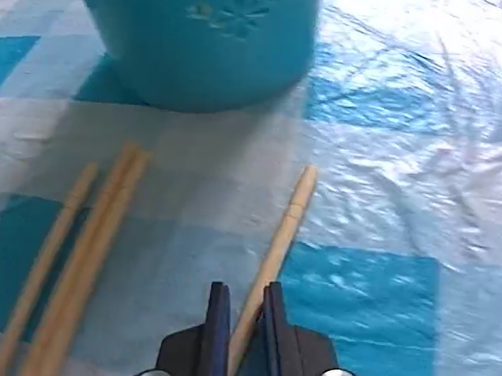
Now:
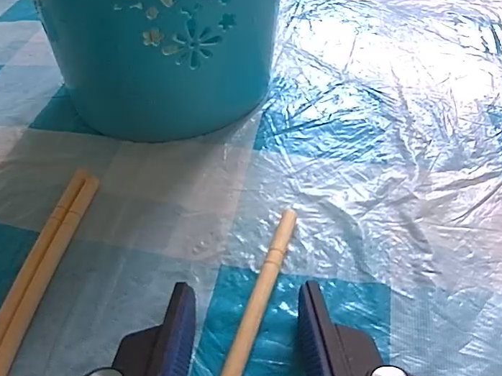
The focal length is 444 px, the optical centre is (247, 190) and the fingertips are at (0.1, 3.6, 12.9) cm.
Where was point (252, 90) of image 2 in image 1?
[300, 59]
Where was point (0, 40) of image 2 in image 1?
[36, 10]
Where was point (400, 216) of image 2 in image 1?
[449, 189]
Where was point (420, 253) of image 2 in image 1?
[468, 227]
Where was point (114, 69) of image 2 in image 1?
[161, 42]
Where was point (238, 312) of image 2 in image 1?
[295, 287]
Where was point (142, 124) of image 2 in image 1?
[189, 94]
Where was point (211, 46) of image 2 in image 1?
[258, 17]
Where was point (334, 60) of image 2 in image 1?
[379, 25]
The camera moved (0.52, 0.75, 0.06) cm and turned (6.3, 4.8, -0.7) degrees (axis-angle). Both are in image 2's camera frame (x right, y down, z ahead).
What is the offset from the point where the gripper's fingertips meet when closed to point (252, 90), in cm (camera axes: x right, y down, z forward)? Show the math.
Match in image 1: (300, 59)
Lens distortion: too large to triangulate
Estimated depth ≈ 19.0 cm
Right of the camera = (x - centre x) · depth / focal length = (252 - 247) · 19.0 / 444 = 0.2 cm
Down from the camera = (y - centre y) · depth / focal length = (90 - 190) · 19.0 / 444 = -4.3 cm
From the fingertips = (right, down, depth) - fingertips = (0.2, -4.3, 19.0) - (0.1, 3.6, 12.9) = (0.1, -7.9, 6.1) cm
Is that point where the fingertips would close? no
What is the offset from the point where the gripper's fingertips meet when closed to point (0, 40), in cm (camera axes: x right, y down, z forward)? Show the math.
Match in image 1: (36, 10)
Lens distortion: too large to triangulate
Estimated depth ≈ 26.0 cm
Right of the camera ≈ -17.2 cm
Down from the camera ≈ -10.4 cm
From the fingertips = (right, down, depth) - fingertips = (-17.2, -10.4, 26.0) - (0.1, 3.6, 12.9) = (-17.3, -14.0, 13.1) cm
Is that point where the fingertips would close? no
